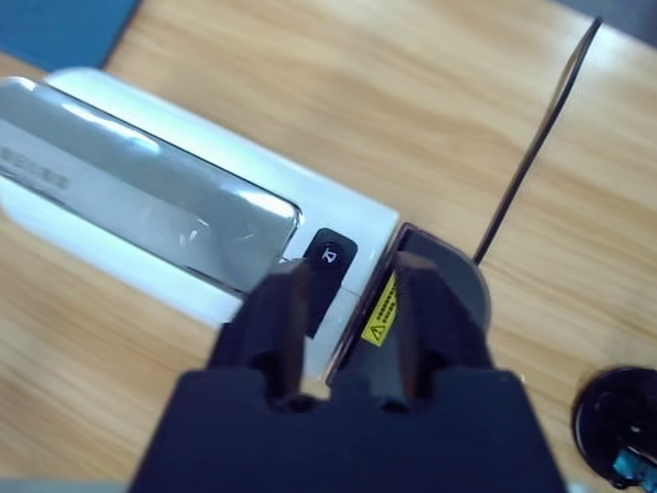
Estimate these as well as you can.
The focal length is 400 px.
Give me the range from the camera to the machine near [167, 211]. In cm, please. 18.6 cm
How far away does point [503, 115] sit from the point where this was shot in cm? 40.2 cm
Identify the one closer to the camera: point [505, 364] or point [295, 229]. point [295, 229]
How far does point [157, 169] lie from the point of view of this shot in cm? 19.0 cm
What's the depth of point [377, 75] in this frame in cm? 42.2 cm
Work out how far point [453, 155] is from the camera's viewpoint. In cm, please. 40.1 cm
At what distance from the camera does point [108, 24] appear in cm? 45.5 cm
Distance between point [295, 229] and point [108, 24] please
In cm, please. 42.2 cm
